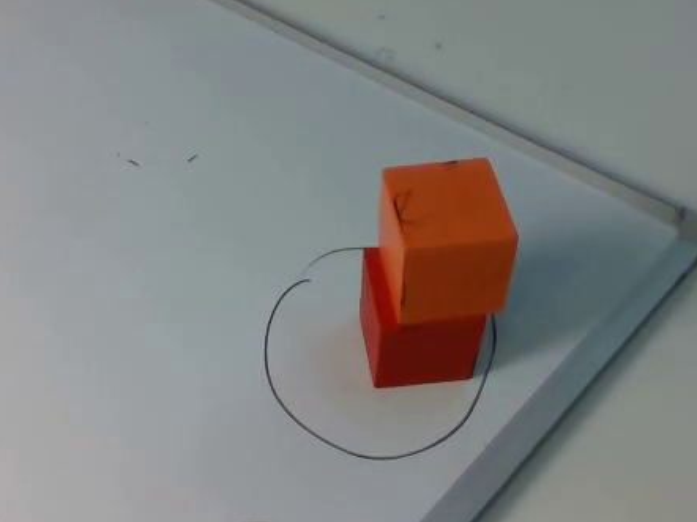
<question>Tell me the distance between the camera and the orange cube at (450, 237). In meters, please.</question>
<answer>Approx. 0.415m</answer>
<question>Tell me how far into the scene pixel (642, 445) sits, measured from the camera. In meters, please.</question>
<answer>Approx. 0.463m</answer>
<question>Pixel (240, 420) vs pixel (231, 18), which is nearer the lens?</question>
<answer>Pixel (240, 420)</answer>
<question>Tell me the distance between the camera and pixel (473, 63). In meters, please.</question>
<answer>Approx. 0.684m</answer>
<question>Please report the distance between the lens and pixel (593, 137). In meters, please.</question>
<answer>Approx. 0.628m</answer>
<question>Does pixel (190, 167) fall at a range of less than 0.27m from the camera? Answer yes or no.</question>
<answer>No</answer>
